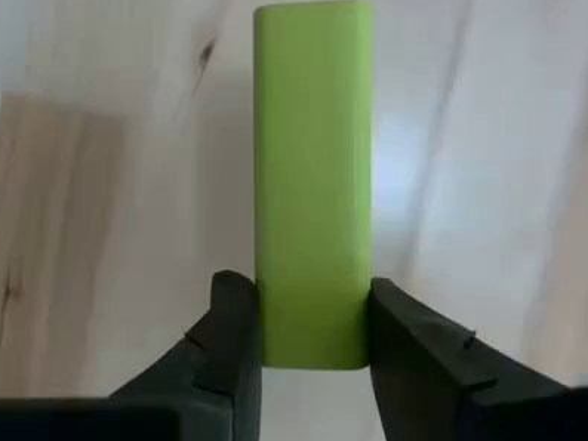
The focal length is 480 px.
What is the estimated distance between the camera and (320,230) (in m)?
0.097

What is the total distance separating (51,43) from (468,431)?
145 millimetres

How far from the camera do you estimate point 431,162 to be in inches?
6.04

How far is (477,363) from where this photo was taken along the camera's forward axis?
6.9cm

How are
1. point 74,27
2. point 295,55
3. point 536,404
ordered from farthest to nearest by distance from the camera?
point 74,27 → point 295,55 → point 536,404

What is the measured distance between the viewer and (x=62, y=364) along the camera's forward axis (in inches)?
5.67

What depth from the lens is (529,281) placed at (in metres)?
0.159

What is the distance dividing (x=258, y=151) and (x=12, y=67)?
0.301 feet

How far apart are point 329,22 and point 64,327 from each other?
0.116m

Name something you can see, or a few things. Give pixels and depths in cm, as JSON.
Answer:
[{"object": "lime-green bar block", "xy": [313, 169], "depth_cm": 9.6}]

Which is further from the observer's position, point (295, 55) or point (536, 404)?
point (295, 55)

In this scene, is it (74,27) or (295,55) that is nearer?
(295,55)

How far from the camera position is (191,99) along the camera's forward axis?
0.144m

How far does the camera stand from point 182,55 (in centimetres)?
14.3

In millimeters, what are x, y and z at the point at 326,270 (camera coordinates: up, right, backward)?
(-10, 6, -97)

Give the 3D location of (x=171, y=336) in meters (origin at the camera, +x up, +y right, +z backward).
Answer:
(-0.036, -0.038, -0.147)

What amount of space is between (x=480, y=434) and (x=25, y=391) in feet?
0.446

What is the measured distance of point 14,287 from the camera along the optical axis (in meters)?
0.141
